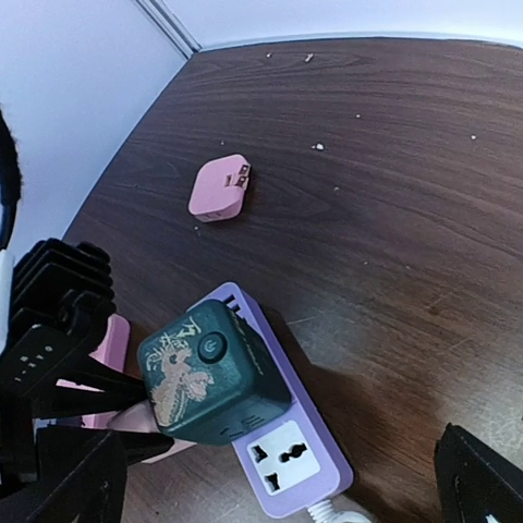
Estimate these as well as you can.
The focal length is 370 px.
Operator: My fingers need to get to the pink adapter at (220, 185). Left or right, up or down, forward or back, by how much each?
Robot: 0.055 m left, then 0.013 m up, then 0.280 m forward
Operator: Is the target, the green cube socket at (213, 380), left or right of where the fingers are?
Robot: Left
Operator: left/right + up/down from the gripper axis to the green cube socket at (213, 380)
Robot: 0.030 m left, then 0.026 m down
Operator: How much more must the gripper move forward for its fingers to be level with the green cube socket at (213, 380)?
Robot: 0.060 m
